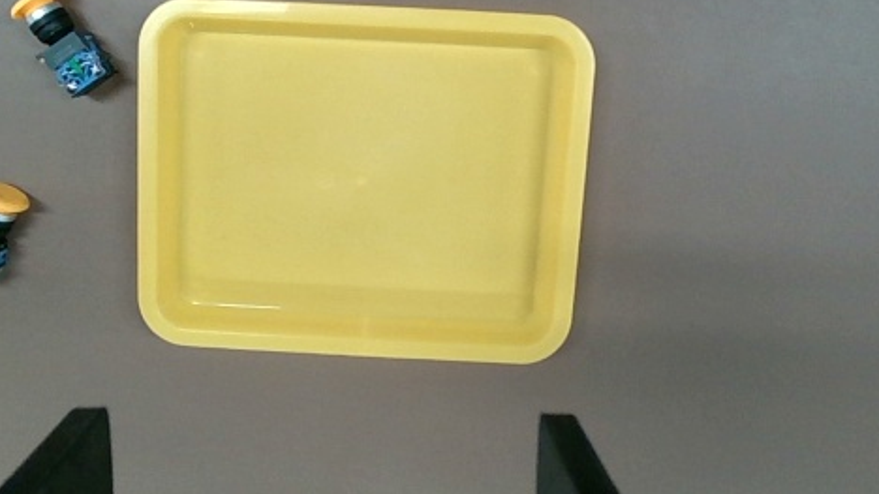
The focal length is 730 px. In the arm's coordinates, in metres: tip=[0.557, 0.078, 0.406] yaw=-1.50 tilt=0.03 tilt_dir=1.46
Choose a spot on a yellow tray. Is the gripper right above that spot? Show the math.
Yellow tray: at (365, 181)
Going straight down, the gripper lands at: (377, 185)
Error right in the image ≈ -0.009 m
Error up in the image ≈ 0.003 m
Image right, in the arm's axes = (cos(yaw), sin(yaw)) = (cos(-1.50), sin(-1.50)) = (0.071, -0.997)
Image up, in the arm's axes = (-sin(yaw), cos(yaw)) = (0.997, 0.071)
Move = error right × image right + error up × image up = -0.009 × (0.071, -0.997) + 0.003 × (0.997, 0.071) = (0.002, 0.009) m
Target = tip + move = (0.557, 0.078) + (0.002, 0.009) = (0.559, 0.087) m
Distance to move = √(0.002² + 0.009²) = 0.009 m
Lined up (within 0.02 m)? 0.009 < 0.02, so yes
